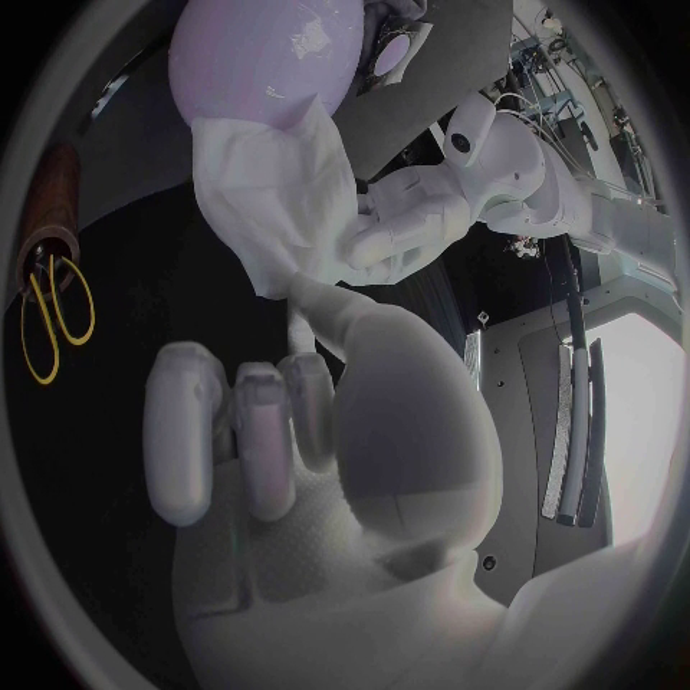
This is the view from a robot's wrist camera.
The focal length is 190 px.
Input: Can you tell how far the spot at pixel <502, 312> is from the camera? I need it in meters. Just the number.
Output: 2.20
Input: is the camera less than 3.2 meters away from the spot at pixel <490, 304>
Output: yep
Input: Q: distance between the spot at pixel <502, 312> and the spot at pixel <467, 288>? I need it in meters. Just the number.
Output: 0.61
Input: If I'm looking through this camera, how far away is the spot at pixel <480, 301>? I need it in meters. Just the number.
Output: 2.34
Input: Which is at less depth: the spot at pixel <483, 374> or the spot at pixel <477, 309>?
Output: spot at pixel <483, 374>
